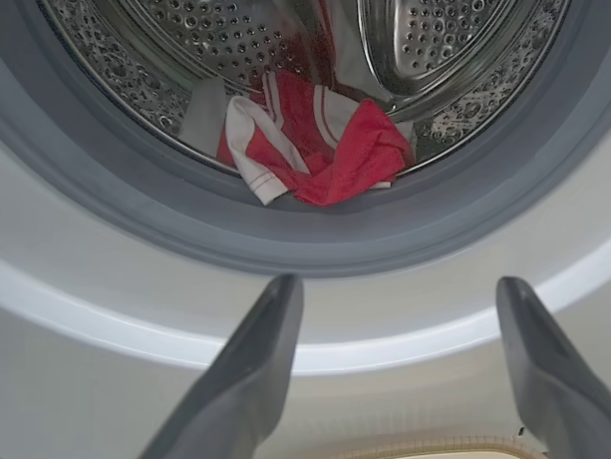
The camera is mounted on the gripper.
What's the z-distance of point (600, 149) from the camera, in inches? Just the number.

9.5

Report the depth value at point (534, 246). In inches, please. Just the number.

11.3

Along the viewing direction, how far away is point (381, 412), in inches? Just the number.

14.8

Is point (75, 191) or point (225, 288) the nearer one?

point (75, 191)

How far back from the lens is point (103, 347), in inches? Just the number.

12.5

